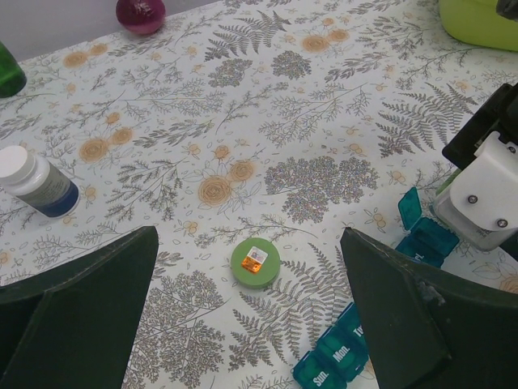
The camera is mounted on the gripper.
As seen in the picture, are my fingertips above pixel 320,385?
yes

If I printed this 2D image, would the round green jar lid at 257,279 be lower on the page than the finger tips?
yes

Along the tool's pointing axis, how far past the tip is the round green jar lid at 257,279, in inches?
2.1

